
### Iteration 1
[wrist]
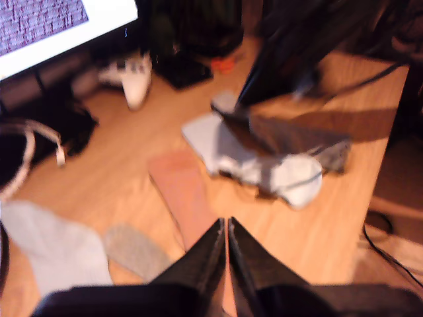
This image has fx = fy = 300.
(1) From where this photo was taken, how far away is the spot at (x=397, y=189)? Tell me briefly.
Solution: Around 53.7 inches.
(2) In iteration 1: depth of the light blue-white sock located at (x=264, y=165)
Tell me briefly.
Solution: Estimated at 16.4 inches.
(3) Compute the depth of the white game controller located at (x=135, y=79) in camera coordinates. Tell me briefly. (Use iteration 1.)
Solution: 21.6 inches from the camera.

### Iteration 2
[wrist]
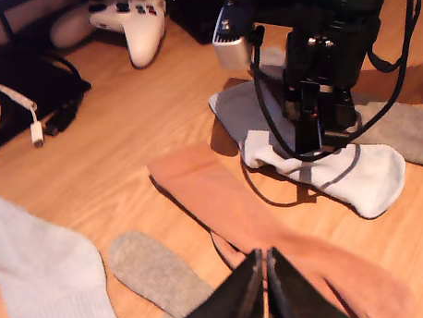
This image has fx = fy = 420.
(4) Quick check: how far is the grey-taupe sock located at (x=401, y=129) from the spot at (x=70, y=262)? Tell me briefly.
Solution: About 13.4 inches, straight-line.
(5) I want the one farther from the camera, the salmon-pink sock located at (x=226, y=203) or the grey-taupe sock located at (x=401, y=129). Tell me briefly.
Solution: The grey-taupe sock.
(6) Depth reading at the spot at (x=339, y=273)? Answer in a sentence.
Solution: It's roughly 12.2 inches from the lens.
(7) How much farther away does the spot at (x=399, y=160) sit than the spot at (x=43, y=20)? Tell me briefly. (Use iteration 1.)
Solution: 42.0 inches more distance.
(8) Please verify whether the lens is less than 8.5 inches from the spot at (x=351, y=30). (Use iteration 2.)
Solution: no
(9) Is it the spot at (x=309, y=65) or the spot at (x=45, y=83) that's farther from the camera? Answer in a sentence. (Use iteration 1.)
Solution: The spot at (x=45, y=83) is deeper.
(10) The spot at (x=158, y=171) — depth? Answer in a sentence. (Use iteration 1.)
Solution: The depth is 16.9 inches.
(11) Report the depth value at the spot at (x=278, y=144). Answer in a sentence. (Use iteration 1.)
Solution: It's 17.6 inches away.
